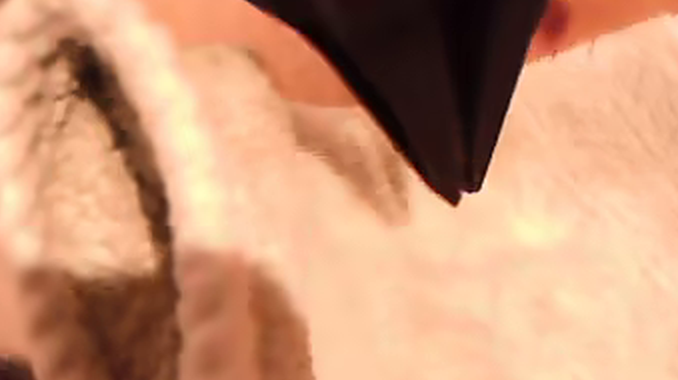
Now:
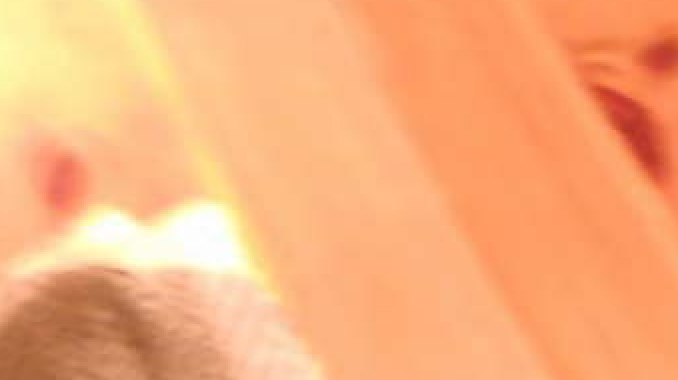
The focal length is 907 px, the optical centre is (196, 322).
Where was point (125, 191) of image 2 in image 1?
[609, 35]
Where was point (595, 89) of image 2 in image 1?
out of view
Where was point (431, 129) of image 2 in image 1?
out of view
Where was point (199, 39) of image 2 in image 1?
out of view
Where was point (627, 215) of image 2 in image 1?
out of view
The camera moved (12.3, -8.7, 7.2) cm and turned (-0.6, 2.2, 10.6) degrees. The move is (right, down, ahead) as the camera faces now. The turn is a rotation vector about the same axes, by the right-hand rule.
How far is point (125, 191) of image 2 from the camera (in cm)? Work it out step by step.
Same point in image 1: (609, 35)
Lens distortion: small
With the camera's turn undone = (609, 35) rotated by (0.6, -2.2, -10.6) degrees = (510, -38)
Shift in x = 510 - 125 = 385 px
Pixels from centre = 510 - 196 = 314 px
Depth = (focal length · move right - pixels from centre · move ahead) / shift = (907 · 12.3 - 314 · 7.2) / 385 = (11156.1 - 2260.8) / 385 = 8895.3 / 385 = 23.1 cm
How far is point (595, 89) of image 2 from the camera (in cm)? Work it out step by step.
Same point in image 1: out of view, so can't triangulate
Estimated depth ≈ 23.7 cm
